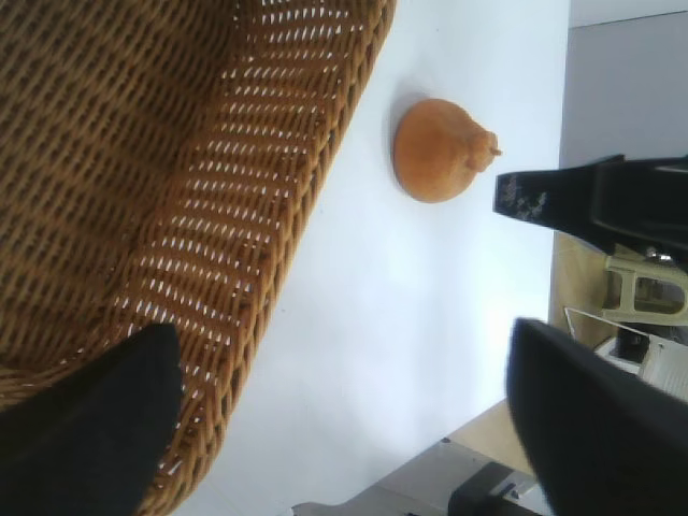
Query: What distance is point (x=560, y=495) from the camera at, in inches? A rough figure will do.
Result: 4in
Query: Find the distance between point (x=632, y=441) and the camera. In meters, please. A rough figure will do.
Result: 0.08m
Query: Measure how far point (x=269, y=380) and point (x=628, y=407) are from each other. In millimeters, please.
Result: 323mm
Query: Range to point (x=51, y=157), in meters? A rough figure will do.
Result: 0.24m
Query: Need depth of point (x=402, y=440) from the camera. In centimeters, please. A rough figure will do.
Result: 51cm
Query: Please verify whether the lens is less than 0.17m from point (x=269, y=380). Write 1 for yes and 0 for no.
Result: 0
